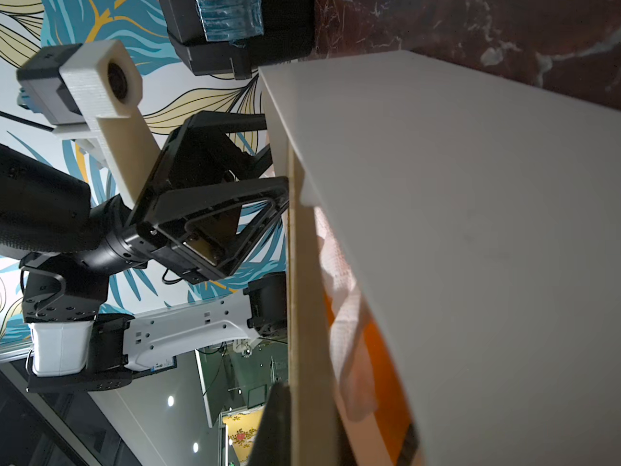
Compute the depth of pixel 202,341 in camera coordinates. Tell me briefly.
That's 48.7 centimeters.
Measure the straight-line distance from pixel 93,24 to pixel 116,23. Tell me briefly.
Looks like 3.6 centimeters.
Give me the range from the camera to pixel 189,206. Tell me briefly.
18.2 centimeters from the camera.
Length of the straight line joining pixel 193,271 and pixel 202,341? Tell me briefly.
Around 30.6 centimeters.
